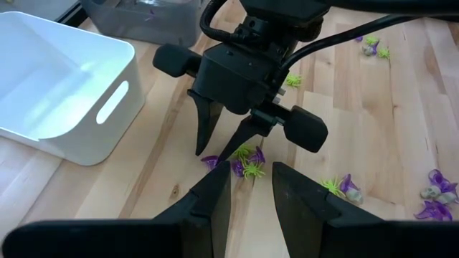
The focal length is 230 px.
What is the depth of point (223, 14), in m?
0.442
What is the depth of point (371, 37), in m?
0.423
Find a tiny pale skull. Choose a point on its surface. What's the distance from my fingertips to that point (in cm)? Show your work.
Where the fingertips would meet: at (253, 171), depth: about 11.0 cm
Tiny pale skull: at (432, 190), depth: about 27.1 cm
Ahead = object depth - fingertip depth = 27.1 - 11.0 = 16.1 cm
Right of the fingertips: about 22.7 cm
Down from the fingertips: about 5.1 cm
Straight-line distance = sqrt(ahead^2 + right^2 + down^2) = sqrt(16.1^2 + 22.7^2 + 5.1^2) = 28.3 cm
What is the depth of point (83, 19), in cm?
40.8
